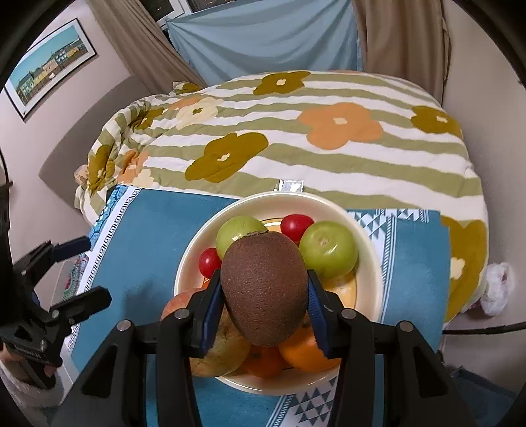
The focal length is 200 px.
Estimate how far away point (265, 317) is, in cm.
9.3
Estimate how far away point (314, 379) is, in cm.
12.1
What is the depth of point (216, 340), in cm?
11.7
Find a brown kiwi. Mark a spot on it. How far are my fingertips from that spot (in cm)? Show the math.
Where the fingertips would meet: at (265, 280), depth ≈ 12.9 cm
Brown kiwi: at (263, 273), depth ≈ 9.6 cm
Forward = object depth - fingertip depth = 9.6 - 12.9 = -3.3 cm
Right of the fingertips ≈ -0.1 cm
Down from the fingertips ≈ -1.3 cm
Distance = √(forward² + right² + down²) = √((-3.3)² + (-0.1)² + (-1.3)²) = 3.5 cm
